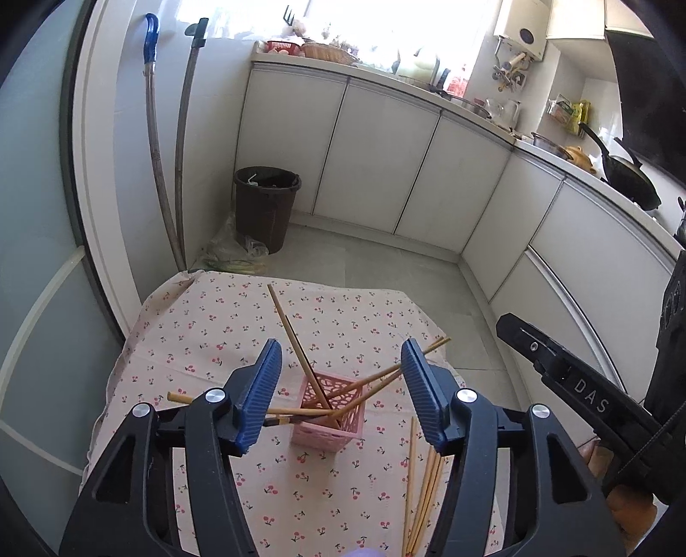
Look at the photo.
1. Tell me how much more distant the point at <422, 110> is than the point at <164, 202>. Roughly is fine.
46 cm
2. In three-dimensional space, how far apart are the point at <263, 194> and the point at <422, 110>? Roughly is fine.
72 cm
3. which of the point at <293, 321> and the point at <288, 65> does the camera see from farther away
The point at <288, 65>
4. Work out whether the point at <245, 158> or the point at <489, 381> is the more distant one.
The point at <245, 158>
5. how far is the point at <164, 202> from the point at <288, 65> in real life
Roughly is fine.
78 cm
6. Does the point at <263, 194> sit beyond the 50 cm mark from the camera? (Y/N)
Y
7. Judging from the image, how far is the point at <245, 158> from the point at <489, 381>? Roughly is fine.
134 cm
